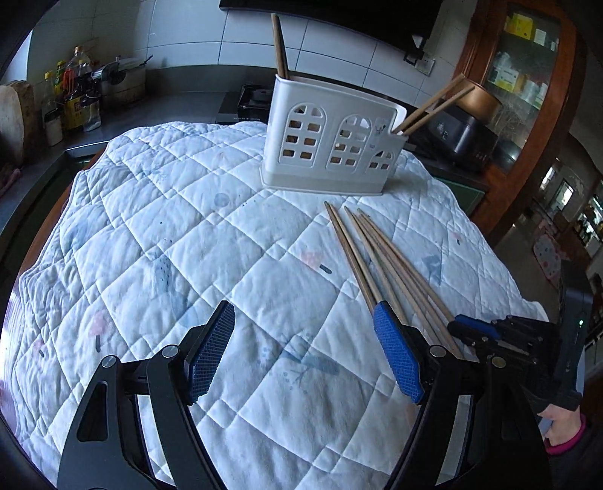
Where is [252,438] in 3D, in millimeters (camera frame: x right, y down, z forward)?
(-34, 127, 109)

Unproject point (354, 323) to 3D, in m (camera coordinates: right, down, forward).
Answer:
(0.043, 0.068, 0.189)

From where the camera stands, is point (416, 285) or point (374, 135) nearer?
point (416, 285)

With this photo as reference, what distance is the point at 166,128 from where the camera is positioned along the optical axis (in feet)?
1.238

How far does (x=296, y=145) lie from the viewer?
25.9 centimetres

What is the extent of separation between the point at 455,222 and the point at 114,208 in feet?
1.754

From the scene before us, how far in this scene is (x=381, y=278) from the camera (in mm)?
227

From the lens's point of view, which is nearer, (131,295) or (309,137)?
(131,295)

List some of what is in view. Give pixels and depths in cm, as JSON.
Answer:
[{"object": "quilt", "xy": [150, 210], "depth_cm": 22.2}]

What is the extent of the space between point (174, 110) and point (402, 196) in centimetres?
65.6

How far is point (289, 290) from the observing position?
197 mm

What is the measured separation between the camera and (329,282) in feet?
0.703

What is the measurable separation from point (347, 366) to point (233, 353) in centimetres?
8.7

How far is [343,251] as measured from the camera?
0.247 meters

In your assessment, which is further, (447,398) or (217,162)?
(217,162)

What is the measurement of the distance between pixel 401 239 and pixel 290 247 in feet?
0.502

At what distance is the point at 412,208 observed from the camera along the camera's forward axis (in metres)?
0.359

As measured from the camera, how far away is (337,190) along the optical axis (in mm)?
321
